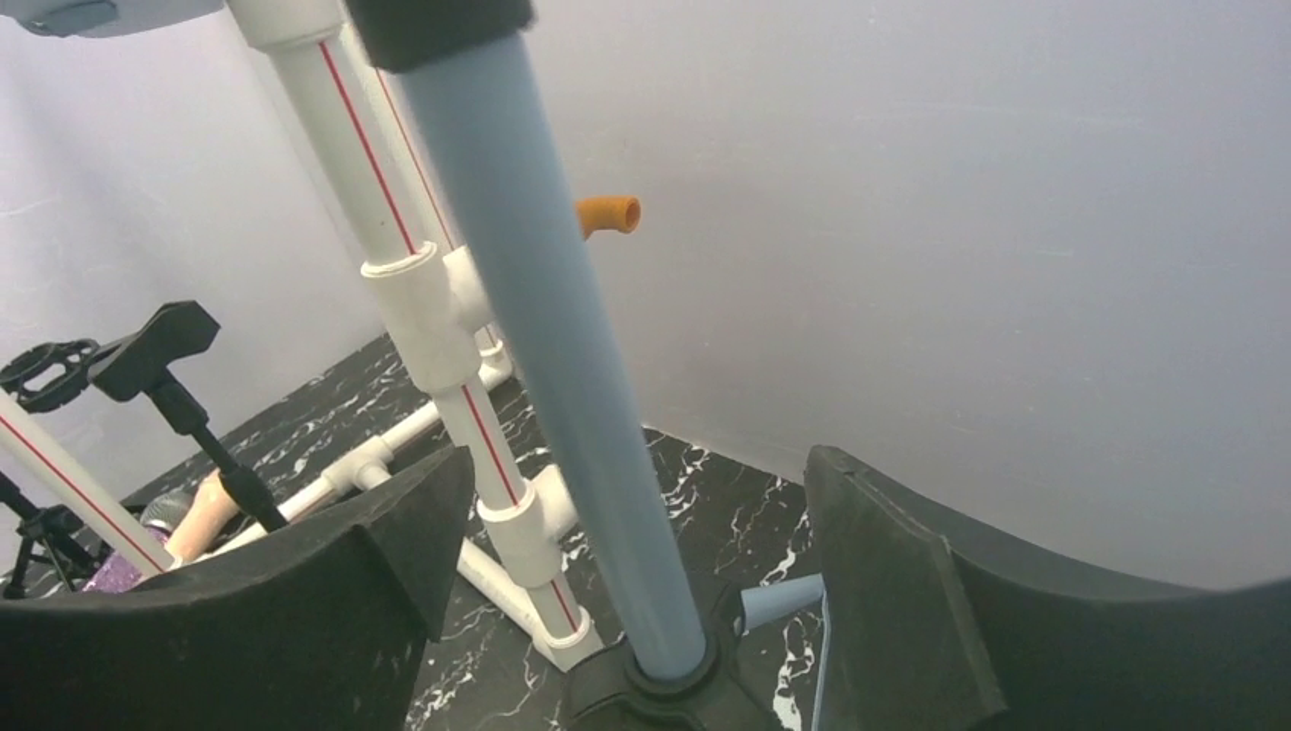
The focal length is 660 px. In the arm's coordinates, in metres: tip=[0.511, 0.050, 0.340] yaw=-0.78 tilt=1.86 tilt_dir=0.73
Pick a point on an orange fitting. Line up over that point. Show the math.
Orange fitting: pixel (606, 212)
Spot straight below the gripper: (638, 456)
Offset right in the image ≈ -0.021 m
Offset up in the image ≈ 0.241 m
Image right, in the arm's axes = (cos(yaw), sin(yaw)) = (cos(-0.78), sin(-0.78)) = (0.711, -0.703)
Image up, in the arm's axes = (-sin(yaw), cos(yaw)) = (0.703, 0.711)
Move = offset right * image right + offset up * image up = -0.021 * (0.711, -0.703) + 0.241 * (0.703, 0.711) = (0.154, 0.186) m
Target = tip + move = (0.511, 0.050) + (0.154, 0.186) = (0.665, 0.236) m
Length of the move = sqrt(0.154^2 + 0.186^2) = 0.241 m
Already lined up (within 0.02 m)? 0.241 >= 0.02, so no
